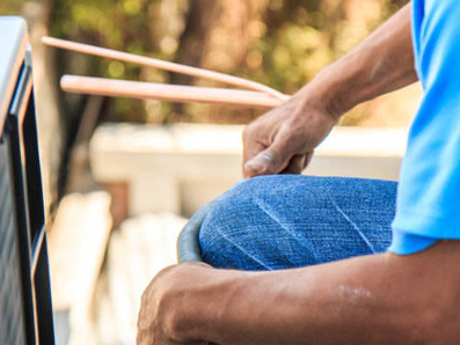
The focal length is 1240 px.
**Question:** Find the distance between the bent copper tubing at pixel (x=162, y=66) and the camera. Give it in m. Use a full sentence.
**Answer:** Along the camera's viewing axis, the bent copper tubing at pixel (x=162, y=66) is 1.248 m out.

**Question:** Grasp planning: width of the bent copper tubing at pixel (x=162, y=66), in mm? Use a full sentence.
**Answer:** The bent copper tubing at pixel (x=162, y=66) measures 7 mm across.

